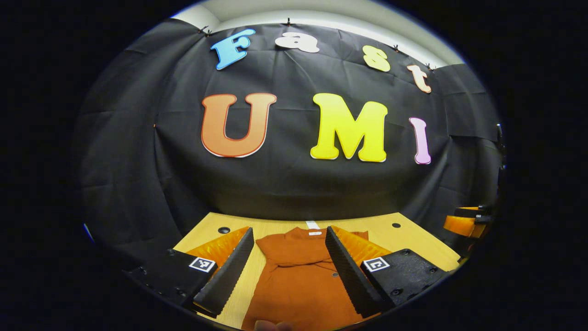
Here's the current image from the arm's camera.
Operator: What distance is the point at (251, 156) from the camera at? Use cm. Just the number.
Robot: 54.8
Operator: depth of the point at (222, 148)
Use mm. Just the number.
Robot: 543
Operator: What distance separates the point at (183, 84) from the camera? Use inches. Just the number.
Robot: 18.3
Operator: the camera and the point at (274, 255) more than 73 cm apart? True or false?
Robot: False
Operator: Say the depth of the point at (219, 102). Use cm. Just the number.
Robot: 50.8
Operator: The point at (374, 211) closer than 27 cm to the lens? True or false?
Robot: False
